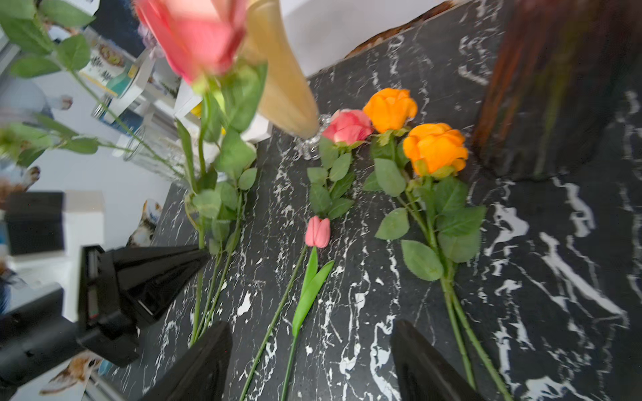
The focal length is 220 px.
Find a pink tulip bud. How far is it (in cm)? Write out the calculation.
Pixel: (318, 231)
Endpoints: (315, 246), (321, 219)
Size in pixels = √((321 − 315)² + (246 − 219)²) = 28 px
Real size ≈ 3.9 cm
Depth = focal length × real size ÷ size in pixels = 220 × 3.9 ÷ 28 = 30.6 cm
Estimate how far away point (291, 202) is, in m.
0.431
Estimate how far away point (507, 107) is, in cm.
18.9
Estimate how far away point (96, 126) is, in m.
0.671
